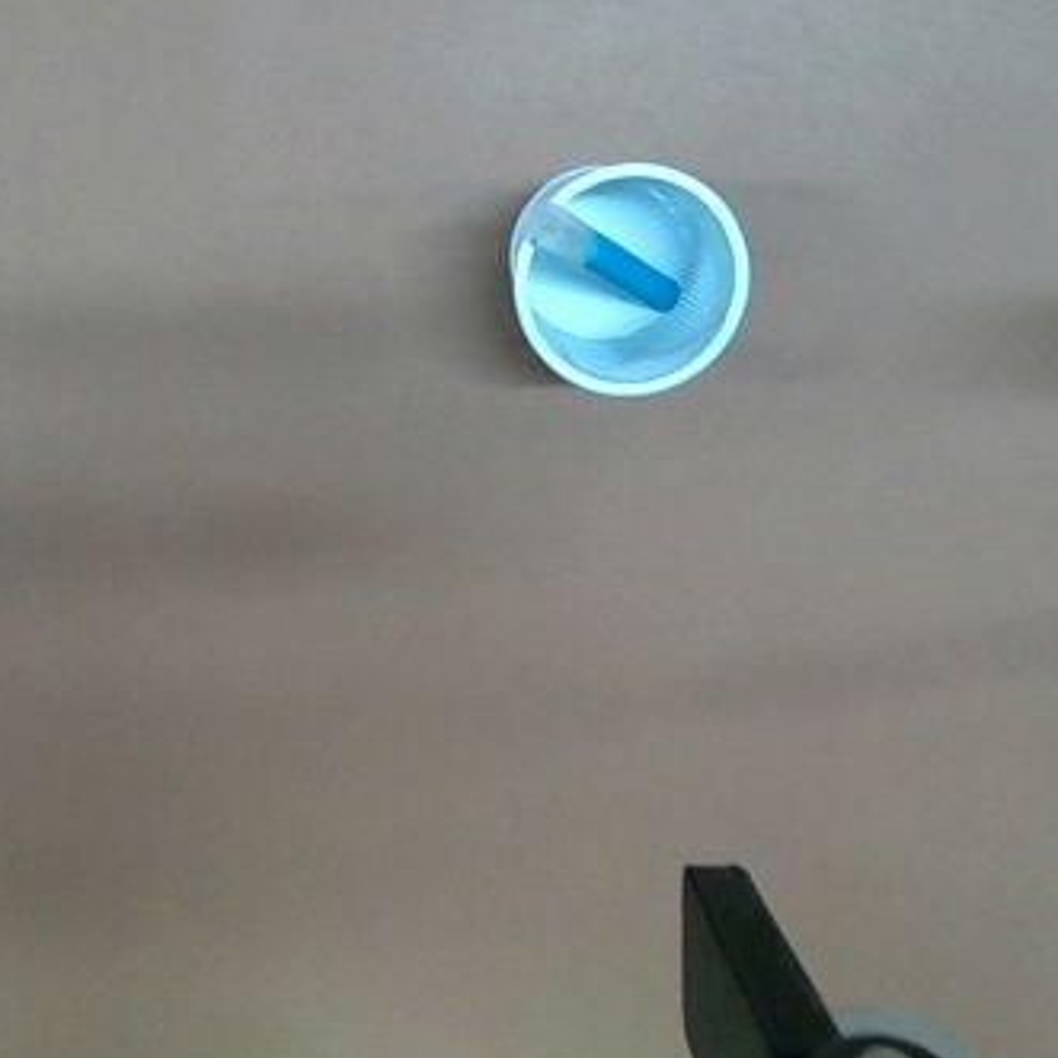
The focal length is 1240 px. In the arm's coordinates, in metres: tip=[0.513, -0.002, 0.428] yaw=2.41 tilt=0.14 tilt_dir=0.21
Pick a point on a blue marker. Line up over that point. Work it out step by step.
Blue marker: at (637, 276)
Spot straight below the gripper: (446, 356)
Error right in the picture ≈ 0.087 m
Error up in the picture ≈ 0.038 m
Picture right, in the arm's axes = (cos(yaw), sin(yaw)) = (cos(2.41), sin(2.41)) = (-0.744, 0.668)
Picture up, in the arm's axes = (-sin(yaw), cos(yaw)) = (-0.668, -0.744)
Move = error right · picture right + error up · picture up = 0.087 · (-0.744, 0.668) + 0.038 · (-0.668, -0.744) = (-0.090, 0.030) m
Target = tip + move = (0.513, -0.002) + (-0.090, 0.030) = (0.423, 0.028) m
Length of the move = √((-0.090)² + 0.030²) = 0.095 m
Lined up before the move (within 0.02 m)? 0.095 ≥ 0.02, so no
